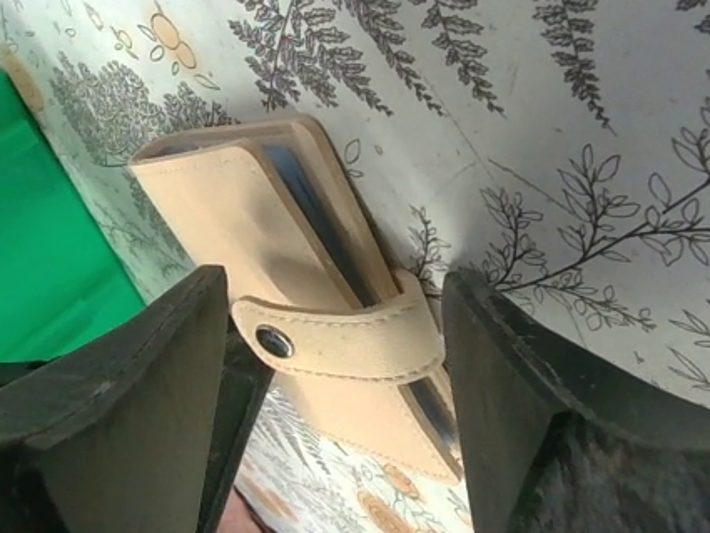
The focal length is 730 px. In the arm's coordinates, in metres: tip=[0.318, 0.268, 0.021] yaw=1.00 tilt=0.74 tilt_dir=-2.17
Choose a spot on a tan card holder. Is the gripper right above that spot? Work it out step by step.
Tan card holder: at (246, 184)
Going straight down, the gripper lands at: (372, 251)
Error right in the picture ~ -0.028 m
Error up in the picture ~ 0.010 m
Picture right, in the arm's axes = (cos(yaw), sin(yaw)) = (cos(1.00), sin(1.00)) = (0.540, 0.841)
Picture up, in the arm's axes = (-sin(yaw), cos(yaw)) = (-0.841, 0.540)
Move = error right * picture right + error up * picture up = -0.028 * (0.540, 0.841) + 0.010 * (-0.841, 0.540) = (-0.024, -0.018) m
Target = tip + move = (0.318, 0.268) + (-0.024, -0.018) = (0.294, 0.250) m
Distance to move = sqrt((-0.024)**2 + (-0.018)**2) = 0.030 m
Lined up (within 0.02 m)? 0.030 >= 0.02, so no
